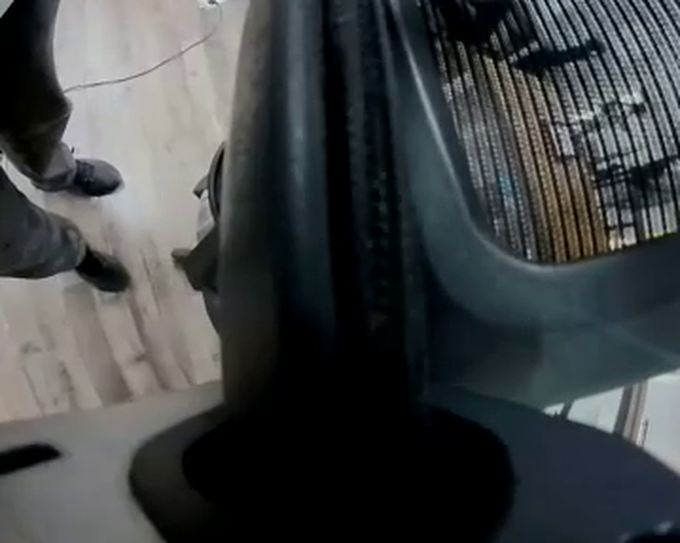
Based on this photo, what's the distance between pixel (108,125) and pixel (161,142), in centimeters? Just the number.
21.1

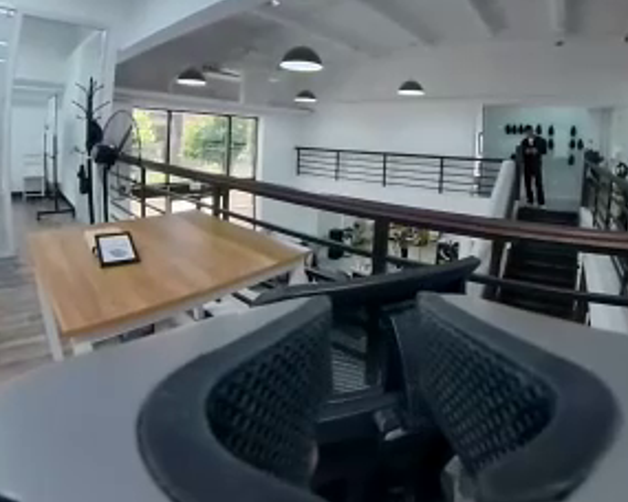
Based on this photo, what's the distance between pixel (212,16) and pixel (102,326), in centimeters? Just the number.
220.7

